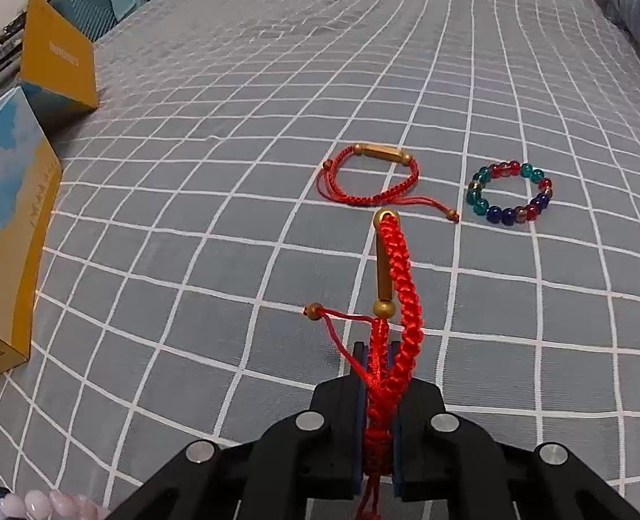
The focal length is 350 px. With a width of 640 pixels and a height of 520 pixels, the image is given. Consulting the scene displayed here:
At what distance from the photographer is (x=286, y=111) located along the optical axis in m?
0.307

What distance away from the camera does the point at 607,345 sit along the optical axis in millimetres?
137

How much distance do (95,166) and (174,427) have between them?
282mm

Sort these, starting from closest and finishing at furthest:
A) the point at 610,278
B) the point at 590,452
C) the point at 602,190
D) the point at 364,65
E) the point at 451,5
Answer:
the point at 590,452 < the point at 610,278 < the point at 602,190 < the point at 364,65 < the point at 451,5

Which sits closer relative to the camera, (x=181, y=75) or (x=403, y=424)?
(x=403, y=424)

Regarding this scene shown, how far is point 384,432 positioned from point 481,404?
0.270 feet

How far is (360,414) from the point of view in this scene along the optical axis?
8.3 centimetres

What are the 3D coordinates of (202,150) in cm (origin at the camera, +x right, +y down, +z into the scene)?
(-10.4, -9.3, 28.1)

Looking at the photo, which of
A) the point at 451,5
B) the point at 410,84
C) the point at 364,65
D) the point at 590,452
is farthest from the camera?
the point at 451,5

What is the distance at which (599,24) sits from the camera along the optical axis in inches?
19.15

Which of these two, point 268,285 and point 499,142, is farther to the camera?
point 499,142

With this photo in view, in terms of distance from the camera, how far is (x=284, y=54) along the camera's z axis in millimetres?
423

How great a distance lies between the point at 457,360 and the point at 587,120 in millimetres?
323

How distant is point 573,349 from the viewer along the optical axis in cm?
14.1

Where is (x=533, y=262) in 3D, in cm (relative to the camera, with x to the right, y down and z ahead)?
(12.3, 0.1, 17.5)

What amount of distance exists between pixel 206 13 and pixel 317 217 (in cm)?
79.1

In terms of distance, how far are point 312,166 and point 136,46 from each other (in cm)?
72.6

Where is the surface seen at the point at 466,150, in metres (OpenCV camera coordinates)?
(0.110, -0.085, 0.243)

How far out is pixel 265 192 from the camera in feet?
0.766

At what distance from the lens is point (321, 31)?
18.75 inches

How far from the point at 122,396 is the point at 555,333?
9.27 inches

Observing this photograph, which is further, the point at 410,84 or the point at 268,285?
the point at 410,84

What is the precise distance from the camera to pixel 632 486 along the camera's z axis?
0.091 meters
